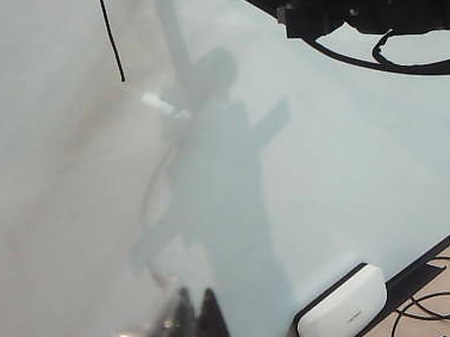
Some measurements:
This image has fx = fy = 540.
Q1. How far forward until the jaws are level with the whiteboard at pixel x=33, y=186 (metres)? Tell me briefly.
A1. 0.279 m from the fingertips.

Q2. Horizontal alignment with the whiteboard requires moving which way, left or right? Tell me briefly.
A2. Left, I think.

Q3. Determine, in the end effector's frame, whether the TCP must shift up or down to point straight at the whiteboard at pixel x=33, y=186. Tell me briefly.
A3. It's down in the gripper's frame.

